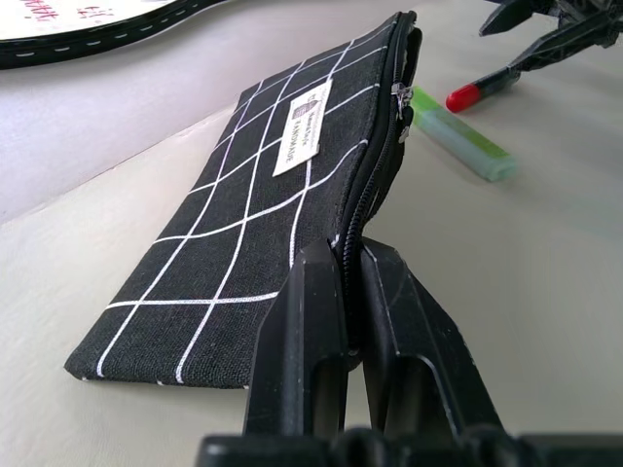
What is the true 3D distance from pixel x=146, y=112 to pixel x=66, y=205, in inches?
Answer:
Pixel x=66, y=205 lies at a distance from pixel x=146, y=112 of about 3.9 in.
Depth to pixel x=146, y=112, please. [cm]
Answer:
The z-distance from the camera to pixel x=146, y=112 is 26.7 cm.
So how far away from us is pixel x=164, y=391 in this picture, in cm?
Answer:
In camera coordinates, pixel x=164, y=391 has a depth of 14.1 cm.
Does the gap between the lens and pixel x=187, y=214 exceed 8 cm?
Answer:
yes
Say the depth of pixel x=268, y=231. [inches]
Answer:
The distance between the lens and pixel x=268, y=231 is 5.7 in.
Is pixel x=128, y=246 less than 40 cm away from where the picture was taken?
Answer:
yes
